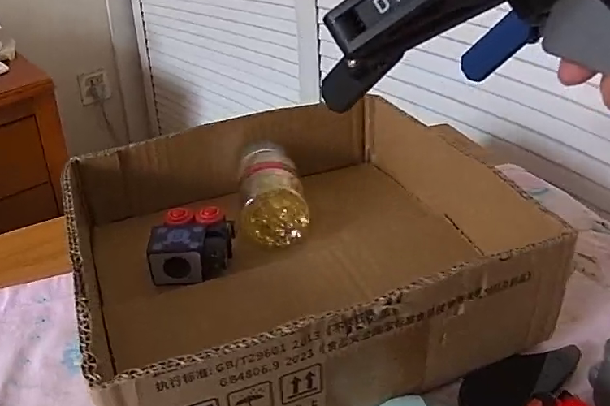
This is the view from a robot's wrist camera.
Does the black cube toy span less than 70 millimetres in width?
[A] Yes
[B] No
Answer:
[A]
The black cube toy stays put while the cardboard box @ 182,383 is moved to it. Is that move closer to the camera or farther from the camera?
[A] closer
[B] farther
Answer:
[B]
If the robot picked up the black cube toy and carried it over to the cardboard box @ 182,383, would it move up or down in the image?
[A] down
[B] up
Answer:
[A]
